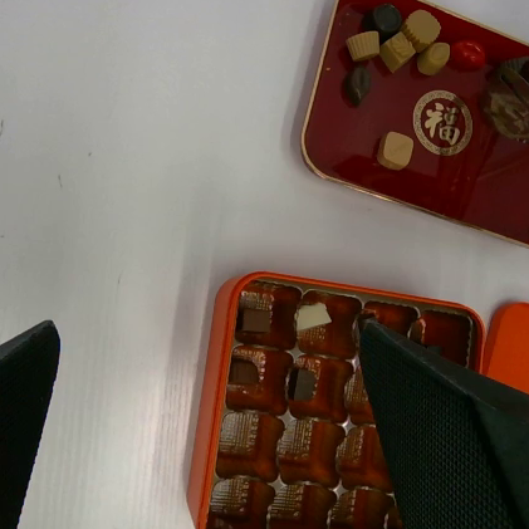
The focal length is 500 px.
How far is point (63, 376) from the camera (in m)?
0.339
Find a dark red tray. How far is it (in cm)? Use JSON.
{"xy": [499, 186], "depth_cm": 41.2}
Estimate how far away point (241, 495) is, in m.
0.346
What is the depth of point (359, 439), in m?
0.364
